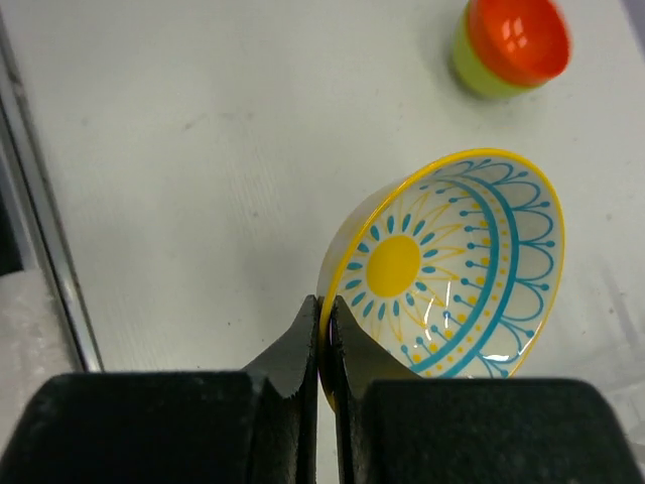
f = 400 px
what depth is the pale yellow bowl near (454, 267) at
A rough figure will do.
About 8 in.
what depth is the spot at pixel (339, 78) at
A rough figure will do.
About 15 in.
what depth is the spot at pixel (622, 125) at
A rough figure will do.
About 19 in.
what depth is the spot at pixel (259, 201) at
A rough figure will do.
About 14 in.
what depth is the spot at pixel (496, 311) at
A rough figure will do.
About 8 in.
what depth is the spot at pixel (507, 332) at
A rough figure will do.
About 8 in.
